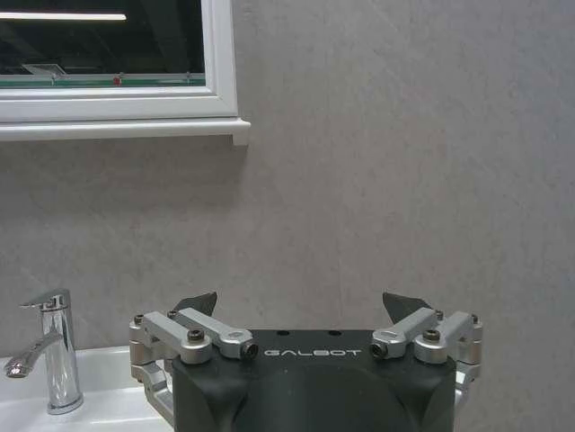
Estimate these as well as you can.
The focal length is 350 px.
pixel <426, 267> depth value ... 68 cm
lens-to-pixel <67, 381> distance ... 55 cm
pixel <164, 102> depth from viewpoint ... 52 cm
